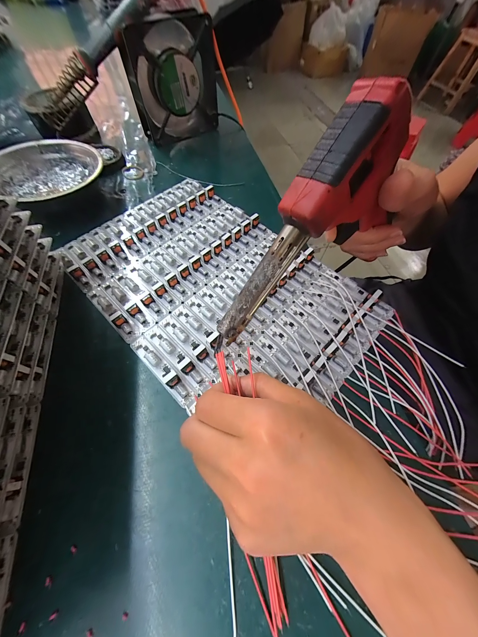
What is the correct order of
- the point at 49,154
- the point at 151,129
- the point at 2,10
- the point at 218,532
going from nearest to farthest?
the point at 218,532
the point at 49,154
the point at 151,129
the point at 2,10

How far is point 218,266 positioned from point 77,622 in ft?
0.836

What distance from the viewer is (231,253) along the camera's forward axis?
0.244m

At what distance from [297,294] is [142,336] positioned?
151 millimetres

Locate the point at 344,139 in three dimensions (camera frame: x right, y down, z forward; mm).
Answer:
(57, -96, 120)

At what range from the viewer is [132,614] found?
0.123 metres

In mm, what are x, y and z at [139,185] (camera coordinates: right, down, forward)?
(-138, -184, 310)

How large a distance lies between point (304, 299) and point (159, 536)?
20.7 cm

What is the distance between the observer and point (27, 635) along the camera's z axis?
11.8 centimetres

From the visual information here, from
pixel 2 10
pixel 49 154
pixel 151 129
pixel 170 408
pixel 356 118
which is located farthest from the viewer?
pixel 2 10

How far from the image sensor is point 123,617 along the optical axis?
12.1 centimetres

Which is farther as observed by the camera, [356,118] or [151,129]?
[151,129]

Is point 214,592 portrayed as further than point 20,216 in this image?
No

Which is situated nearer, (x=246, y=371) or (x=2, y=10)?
(x=246, y=371)

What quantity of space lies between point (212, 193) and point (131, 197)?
112 millimetres

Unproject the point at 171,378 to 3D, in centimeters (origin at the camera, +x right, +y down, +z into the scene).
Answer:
(-5.1, 4.6, 16.9)

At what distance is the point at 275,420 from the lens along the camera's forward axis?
10.4 centimetres

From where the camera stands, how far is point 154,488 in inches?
5.87

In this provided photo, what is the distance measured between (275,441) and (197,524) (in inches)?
3.70

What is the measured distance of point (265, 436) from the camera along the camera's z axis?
0.100 metres

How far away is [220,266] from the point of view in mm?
235

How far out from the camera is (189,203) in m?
0.269

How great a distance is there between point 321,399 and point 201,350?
10.1 cm
